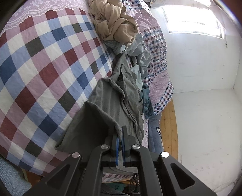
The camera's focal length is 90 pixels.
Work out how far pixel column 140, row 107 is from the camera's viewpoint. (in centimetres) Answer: 57.4 cm
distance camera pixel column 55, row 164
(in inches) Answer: 4.2 in
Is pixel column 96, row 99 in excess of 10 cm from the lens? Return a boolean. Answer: True
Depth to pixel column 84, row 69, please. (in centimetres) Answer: 15.1 cm
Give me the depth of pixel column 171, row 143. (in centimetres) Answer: 104.4 cm
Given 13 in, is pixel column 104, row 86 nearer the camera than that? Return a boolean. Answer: True
